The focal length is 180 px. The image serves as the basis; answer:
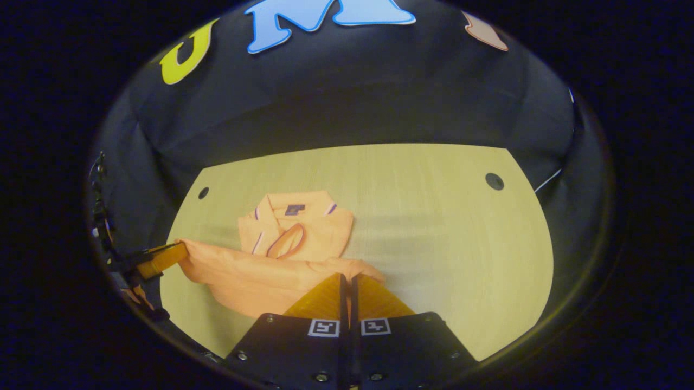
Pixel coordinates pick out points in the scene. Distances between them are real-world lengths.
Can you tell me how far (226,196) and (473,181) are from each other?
0.647 metres

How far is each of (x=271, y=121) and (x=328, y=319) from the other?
48.3 cm

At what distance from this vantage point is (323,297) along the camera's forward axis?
3.87 inches

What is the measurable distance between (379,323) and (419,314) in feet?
0.074

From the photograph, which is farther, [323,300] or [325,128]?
[325,128]

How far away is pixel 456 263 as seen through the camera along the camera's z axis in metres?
0.228

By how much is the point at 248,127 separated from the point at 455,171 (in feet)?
1.857

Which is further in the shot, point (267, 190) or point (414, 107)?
point (267, 190)

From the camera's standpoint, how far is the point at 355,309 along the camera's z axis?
84mm

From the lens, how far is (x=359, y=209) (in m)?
0.330

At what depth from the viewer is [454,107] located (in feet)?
1.001

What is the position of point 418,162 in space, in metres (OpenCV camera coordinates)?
(0.170, -0.100, 0.384)

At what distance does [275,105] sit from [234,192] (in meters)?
0.290

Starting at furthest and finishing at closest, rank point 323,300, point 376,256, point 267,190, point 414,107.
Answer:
point 267,190
point 414,107
point 376,256
point 323,300

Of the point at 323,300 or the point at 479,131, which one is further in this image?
the point at 479,131

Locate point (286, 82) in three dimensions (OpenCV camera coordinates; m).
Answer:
(-0.139, -0.302, 0.291)

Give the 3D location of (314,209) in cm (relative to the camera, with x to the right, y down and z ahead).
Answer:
(-6.7, 2.3, 34.0)

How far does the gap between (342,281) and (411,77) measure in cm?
41.8

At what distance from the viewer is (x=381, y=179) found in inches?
14.59

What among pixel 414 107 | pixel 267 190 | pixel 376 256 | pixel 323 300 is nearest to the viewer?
pixel 323 300

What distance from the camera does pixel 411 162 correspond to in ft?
1.270

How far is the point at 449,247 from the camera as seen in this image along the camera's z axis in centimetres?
25.0

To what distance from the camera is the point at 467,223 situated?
0.880ft
